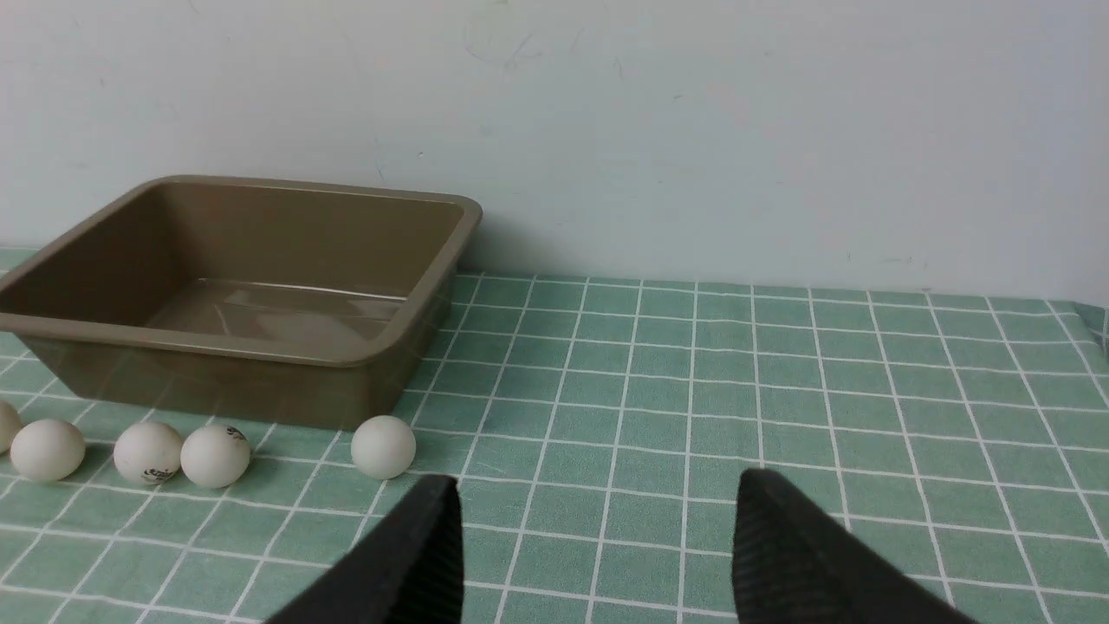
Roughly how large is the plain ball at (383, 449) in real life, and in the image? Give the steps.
Physical size ≈ 4.0 cm
Opposite edges: (383, 415), (383, 479)
Apparent size = 479 - 415 = 64 px
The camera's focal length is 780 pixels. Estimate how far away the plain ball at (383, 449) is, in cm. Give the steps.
Depth = focal length · physical size / apparent size = 780 · 4.0 / 64 = 48.8 cm
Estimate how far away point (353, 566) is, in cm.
8.8
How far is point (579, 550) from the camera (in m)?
0.458
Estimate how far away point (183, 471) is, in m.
0.496
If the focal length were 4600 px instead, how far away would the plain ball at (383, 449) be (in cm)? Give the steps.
Depth = focal length · physical size / apparent size = 4600 · 4.0 / 64 = 287.5 cm
